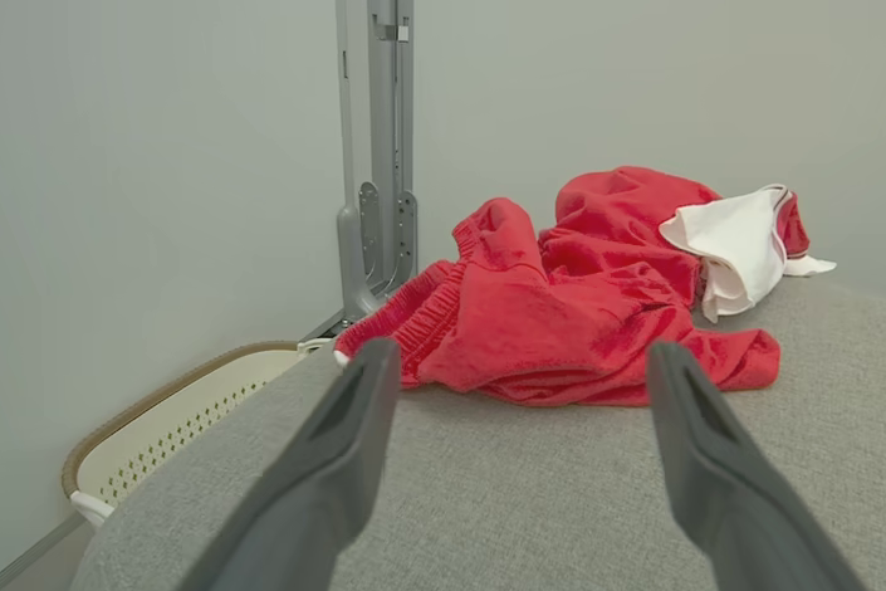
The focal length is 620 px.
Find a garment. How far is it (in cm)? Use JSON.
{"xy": [740, 230], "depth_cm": 43.0}
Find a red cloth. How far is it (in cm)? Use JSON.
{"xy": [529, 322], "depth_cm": 30.4}
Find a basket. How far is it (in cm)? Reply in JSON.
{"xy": [148, 431], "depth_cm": 64.0}
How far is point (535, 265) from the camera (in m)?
0.320
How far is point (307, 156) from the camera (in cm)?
82.3
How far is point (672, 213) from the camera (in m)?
0.432
